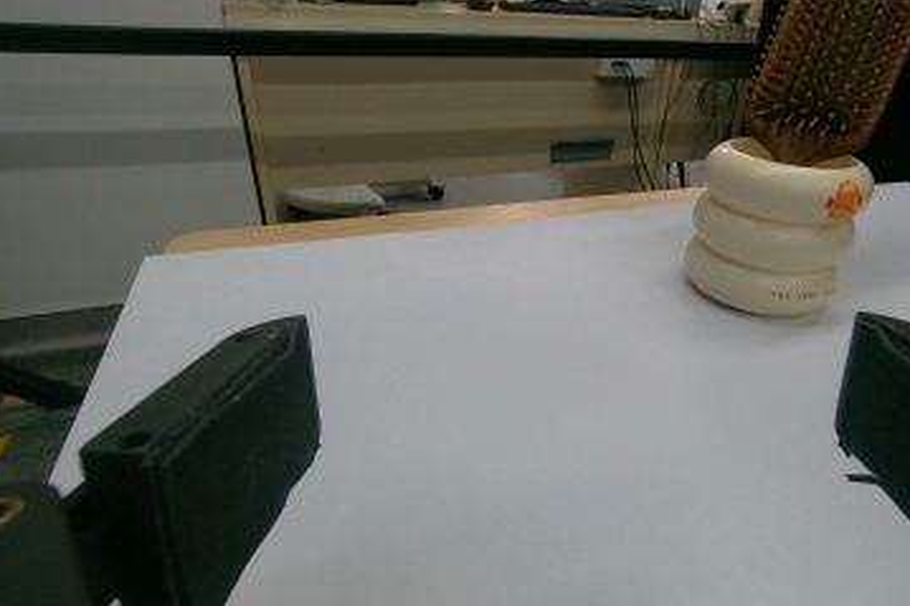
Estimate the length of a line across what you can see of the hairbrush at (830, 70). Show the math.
Real size ≈ 8.0 cm
Opposite edges: (769, 44), (888, 95)
Apparent size = sqrt((888 - 769)^2 + (95 - 44)^2) = 129 px
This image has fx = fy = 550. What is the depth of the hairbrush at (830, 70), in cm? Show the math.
Depth = focal length * real size / apparent size = 550 * 8.0 / 129 = 34.1 cm
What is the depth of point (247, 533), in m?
0.071
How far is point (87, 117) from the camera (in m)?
1.125
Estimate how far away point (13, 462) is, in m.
1.019
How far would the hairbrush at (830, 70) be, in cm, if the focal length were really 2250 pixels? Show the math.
Depth = focal length * real size / apparent size = 2250 * 8.0 / 129 = 139.5 cm
